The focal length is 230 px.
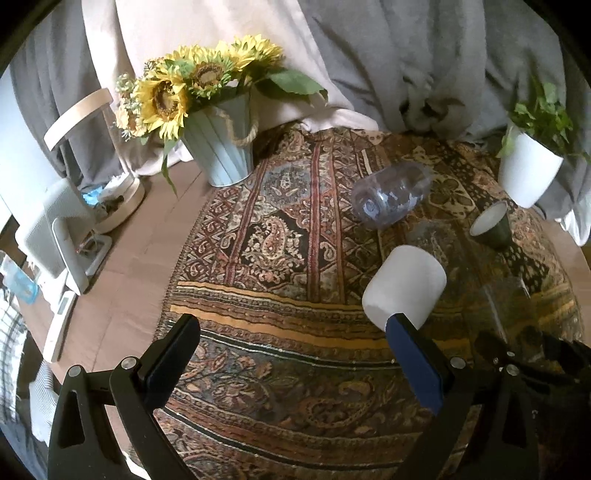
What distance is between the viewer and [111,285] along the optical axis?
29.4cm

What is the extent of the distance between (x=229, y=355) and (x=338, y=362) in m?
0.110

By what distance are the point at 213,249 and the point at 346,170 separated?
0.876ft

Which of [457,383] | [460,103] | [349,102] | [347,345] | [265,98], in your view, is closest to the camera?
[457,383]

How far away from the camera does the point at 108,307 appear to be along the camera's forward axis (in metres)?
0.267

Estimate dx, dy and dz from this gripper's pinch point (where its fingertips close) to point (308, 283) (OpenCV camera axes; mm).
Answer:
(18, 2, 124)

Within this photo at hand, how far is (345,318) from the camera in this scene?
222 mm

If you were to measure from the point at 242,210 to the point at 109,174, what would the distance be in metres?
0.598

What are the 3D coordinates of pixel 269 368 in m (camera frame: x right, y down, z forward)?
(-0.023, 0.115, 0.199)

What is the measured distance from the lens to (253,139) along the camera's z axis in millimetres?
349

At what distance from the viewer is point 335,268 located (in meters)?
0.261

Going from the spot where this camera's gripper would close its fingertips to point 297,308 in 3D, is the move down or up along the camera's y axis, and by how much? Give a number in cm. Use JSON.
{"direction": "down", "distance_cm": 2.8}

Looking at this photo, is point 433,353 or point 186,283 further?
point 186,283

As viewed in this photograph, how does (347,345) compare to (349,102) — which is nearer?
(347,345)

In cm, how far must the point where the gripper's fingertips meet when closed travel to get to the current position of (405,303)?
10.1

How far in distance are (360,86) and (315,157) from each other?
197 millimetres

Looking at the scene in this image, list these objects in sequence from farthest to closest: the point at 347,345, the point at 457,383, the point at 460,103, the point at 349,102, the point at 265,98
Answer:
the point at 349,102 → the point at 265,98 → the point at 460,103 → the point at 347,345 → the point at 457,383

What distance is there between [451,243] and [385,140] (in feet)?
0.884

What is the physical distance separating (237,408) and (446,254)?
30.3cm

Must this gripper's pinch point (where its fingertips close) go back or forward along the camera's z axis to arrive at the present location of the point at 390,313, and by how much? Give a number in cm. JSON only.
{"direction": "forward", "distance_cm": 3.7}

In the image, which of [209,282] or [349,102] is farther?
[349,102]

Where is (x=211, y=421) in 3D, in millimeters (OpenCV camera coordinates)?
(-81, 169, 165)

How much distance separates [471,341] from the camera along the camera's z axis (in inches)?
6.87

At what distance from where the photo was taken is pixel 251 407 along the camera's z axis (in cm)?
17.5

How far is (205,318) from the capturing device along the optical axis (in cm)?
24.1

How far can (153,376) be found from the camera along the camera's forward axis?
6.1 centimetres

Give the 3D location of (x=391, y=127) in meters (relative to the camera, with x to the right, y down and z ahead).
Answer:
(0.213, -0.266, 0.406)
